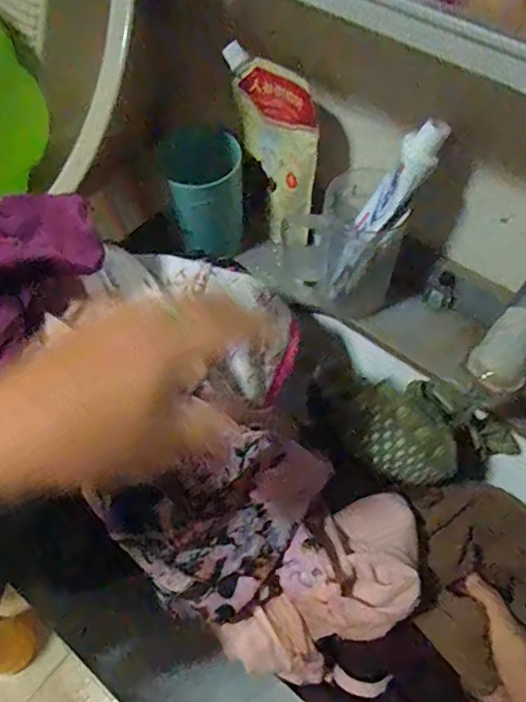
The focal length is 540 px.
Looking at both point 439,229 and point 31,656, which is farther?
point 31,656

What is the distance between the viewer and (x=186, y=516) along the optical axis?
1.153 ft

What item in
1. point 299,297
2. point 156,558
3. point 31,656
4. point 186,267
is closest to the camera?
point 156,558

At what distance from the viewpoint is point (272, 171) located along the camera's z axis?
0.548 m

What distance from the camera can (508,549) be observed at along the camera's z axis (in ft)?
1.508

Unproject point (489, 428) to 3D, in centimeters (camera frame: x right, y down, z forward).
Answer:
(21.3, 7.3, 50.7)

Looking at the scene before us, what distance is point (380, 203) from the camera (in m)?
0.462

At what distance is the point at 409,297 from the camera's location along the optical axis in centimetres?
55.2

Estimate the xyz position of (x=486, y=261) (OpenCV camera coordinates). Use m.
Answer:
(0.218, -0.087, 0.523)

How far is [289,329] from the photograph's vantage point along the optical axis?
46.5 cm

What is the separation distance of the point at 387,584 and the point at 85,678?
1.006m

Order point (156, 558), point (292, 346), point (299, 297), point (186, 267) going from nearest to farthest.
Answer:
point (156, 558), point (186, 267), point (292, 346), point (299, 297)

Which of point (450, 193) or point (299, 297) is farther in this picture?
point (299, 297)

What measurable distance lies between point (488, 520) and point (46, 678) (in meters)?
1.045

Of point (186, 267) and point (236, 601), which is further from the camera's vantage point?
point (186, 267)

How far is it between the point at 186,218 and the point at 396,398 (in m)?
0.268

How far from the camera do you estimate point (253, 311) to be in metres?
0.428

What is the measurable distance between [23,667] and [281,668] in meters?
0.970

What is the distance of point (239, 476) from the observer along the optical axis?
0.354m

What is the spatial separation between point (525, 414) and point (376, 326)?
0.166m

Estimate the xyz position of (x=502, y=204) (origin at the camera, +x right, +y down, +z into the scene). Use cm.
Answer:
(21.5, -13.2, 48.4)

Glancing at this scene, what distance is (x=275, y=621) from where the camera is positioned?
0.395m

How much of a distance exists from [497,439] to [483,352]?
15.4 centimetres
